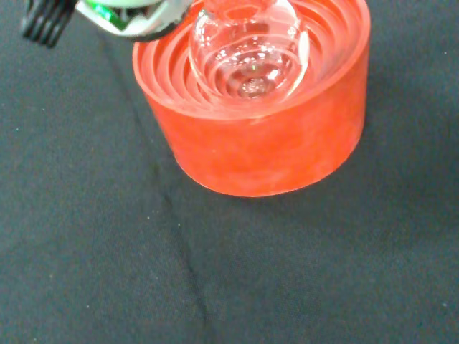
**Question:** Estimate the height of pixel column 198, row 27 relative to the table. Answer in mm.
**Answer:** Its height is 55 mm.

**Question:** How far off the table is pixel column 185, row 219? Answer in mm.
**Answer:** Its height is 0 mm.

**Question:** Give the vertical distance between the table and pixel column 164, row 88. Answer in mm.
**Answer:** Its height is 41 mm.

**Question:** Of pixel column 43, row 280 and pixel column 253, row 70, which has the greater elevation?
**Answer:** It's pixel column 253, row 70.

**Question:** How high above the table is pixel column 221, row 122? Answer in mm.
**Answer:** Its height is 47 mm.

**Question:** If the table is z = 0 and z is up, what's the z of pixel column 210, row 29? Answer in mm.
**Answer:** Its height is 56 mm.

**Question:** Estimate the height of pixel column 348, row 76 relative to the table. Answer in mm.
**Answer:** Its height is 46 mm.

